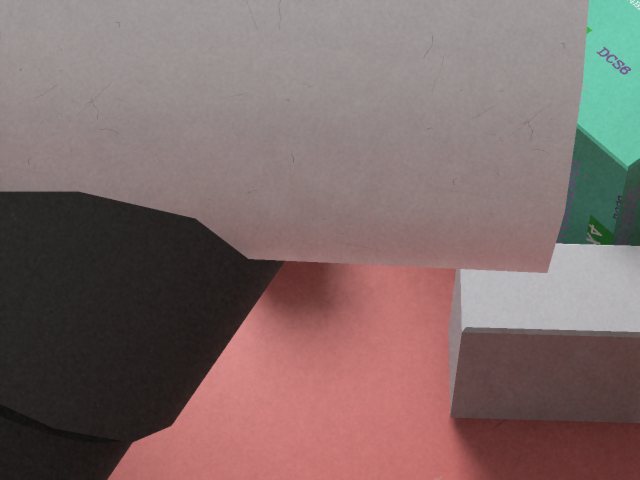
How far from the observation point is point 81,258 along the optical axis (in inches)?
12.06

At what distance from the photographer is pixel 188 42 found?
0.935 ft

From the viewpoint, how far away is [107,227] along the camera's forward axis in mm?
305

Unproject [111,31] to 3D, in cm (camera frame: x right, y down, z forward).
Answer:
(-2.8, -2.8, 28.5)

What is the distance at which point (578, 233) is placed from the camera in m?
0.672

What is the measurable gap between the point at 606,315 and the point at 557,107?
0.339 m

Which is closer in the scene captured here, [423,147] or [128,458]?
[423,147]

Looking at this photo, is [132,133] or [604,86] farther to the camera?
[604,86]

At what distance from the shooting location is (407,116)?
0.290 m

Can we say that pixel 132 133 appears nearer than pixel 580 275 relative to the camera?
Yes

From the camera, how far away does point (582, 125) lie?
2.095 ft

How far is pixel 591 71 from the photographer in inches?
25.64

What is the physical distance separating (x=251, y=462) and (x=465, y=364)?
7.3 cm

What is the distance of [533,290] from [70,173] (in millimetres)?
342

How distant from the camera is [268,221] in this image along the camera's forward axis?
1.011 ft

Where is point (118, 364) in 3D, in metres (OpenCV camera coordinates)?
(-0.030, 0.019, 0.317)

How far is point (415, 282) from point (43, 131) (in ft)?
1.313

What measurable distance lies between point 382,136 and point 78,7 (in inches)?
1.78

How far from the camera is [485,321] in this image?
0.618 m

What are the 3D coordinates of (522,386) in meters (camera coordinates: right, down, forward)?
(0.061, 0.044, 0.641)

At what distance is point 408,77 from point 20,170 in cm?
5.7
